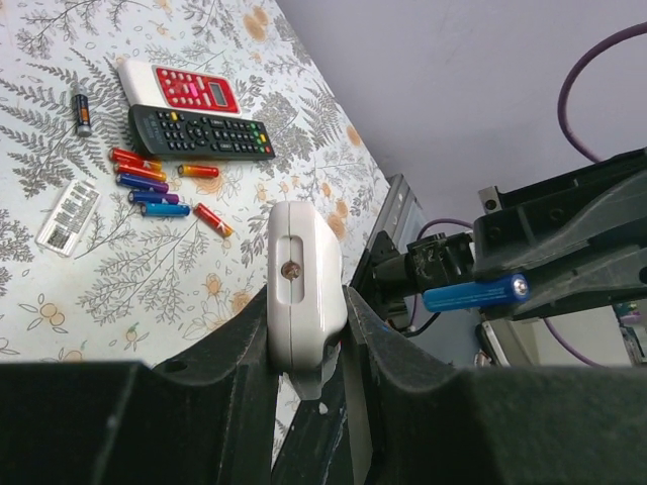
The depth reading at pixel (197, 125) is 0.383 m.
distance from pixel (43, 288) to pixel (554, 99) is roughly 0.720 m
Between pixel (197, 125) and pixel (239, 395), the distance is 0.361 m.
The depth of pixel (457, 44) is 0.627 m.
